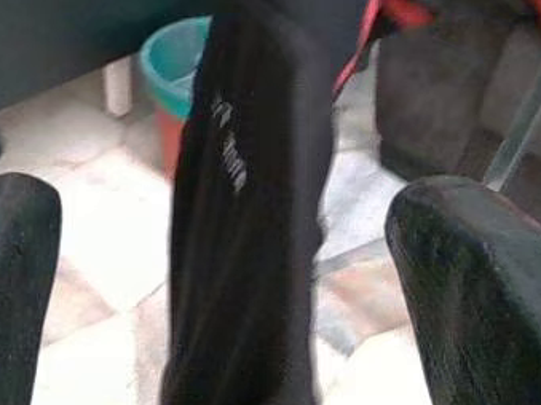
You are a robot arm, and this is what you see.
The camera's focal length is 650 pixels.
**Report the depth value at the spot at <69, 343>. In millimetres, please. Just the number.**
895

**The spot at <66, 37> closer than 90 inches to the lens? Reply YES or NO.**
YES.

